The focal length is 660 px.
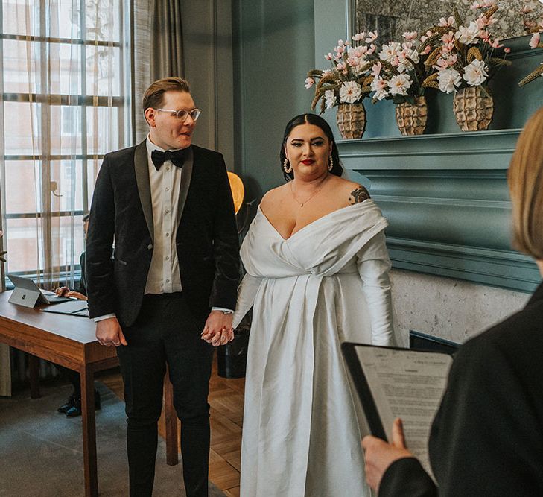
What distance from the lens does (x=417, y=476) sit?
90cm

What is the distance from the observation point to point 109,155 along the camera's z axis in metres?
2.41

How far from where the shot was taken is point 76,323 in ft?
10.1

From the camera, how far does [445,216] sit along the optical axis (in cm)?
284

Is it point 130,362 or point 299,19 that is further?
point 299,19

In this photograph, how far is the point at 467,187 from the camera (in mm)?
2756

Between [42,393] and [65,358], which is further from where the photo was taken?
[42,393]

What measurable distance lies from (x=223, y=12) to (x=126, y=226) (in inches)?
123

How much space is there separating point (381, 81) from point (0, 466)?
2532 mm

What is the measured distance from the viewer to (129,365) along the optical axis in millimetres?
2393

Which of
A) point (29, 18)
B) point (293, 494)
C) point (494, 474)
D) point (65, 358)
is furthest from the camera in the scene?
point (29, 18)

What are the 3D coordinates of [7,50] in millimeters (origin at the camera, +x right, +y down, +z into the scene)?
(-1654, -1243, 4125)

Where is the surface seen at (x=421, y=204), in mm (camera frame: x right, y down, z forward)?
(676, -197, 2953)

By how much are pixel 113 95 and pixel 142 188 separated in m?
2.39

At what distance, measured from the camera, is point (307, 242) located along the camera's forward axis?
2311mm

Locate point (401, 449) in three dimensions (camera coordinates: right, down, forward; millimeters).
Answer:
(187, 290, 949)

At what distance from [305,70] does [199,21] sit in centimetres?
112

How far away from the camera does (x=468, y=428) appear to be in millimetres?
750

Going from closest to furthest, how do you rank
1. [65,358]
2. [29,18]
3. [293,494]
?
[293,494] < [65,358] < [29,18]

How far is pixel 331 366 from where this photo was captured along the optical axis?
2371 millimetres

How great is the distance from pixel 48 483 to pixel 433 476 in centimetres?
252

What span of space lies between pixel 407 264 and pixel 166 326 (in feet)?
4.16

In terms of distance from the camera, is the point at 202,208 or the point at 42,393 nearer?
the point at 202,208
